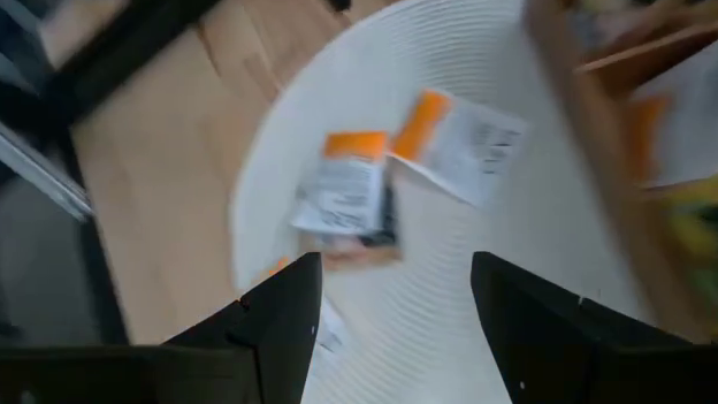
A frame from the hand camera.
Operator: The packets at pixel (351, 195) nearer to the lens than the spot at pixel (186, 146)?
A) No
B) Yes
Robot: B)
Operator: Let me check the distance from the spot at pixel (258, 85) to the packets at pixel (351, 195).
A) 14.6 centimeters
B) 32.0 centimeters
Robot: A)
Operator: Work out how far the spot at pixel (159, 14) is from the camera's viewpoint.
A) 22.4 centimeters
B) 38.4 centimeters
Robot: B)
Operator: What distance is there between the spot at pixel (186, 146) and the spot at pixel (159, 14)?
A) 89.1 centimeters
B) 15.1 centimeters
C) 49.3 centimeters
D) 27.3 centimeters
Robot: B)
